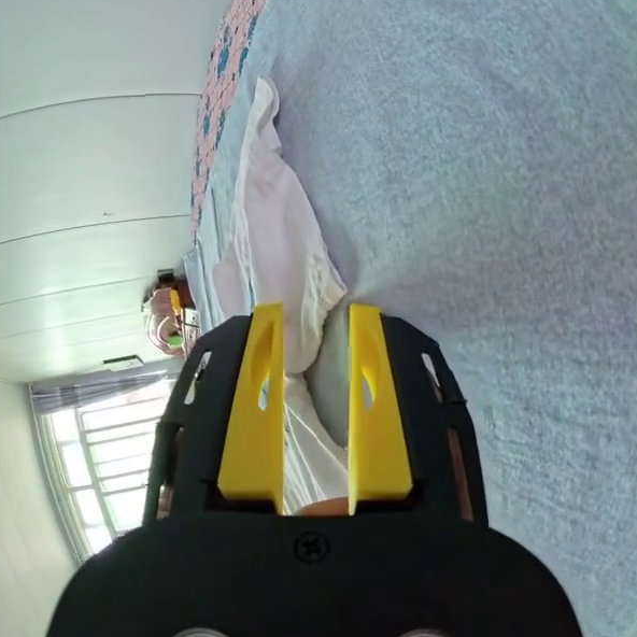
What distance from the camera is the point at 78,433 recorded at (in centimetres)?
275.1

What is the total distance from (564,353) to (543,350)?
0.011 metres

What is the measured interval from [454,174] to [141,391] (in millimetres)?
3817

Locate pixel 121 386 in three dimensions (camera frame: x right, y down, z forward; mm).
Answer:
(-2266, 775, 2968)

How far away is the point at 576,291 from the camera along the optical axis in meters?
0.091

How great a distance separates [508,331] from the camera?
0.468 ft

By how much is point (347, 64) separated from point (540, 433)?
309mm

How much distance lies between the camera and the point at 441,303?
0.187 m

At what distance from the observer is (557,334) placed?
0.365 feet

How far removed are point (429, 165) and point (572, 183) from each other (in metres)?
0.092

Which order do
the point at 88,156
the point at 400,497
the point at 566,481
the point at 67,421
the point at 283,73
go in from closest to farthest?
the point at 400,497 < the point at 566,481 < the point at 283,73 < the point at 88,156 < the point at 67,421

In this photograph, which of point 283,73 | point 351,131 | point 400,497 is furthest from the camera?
point 283,73

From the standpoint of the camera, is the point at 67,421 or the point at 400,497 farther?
the point at 67,421

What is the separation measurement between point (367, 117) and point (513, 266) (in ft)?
0.530

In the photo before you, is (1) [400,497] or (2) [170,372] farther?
(2) [170,372]

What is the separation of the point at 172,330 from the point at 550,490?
254.8 cm

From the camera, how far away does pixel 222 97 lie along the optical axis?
0.550 meters

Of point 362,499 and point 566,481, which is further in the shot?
point 566,481

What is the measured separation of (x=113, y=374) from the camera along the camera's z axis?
2903mm

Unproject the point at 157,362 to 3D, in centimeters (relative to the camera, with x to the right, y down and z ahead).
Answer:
(-191.8, 51.2, 327.2)

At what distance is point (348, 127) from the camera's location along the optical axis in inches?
9.04

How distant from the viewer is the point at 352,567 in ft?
0.135

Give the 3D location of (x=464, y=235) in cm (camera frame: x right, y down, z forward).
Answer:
(8.6, -4.9, 16.2)
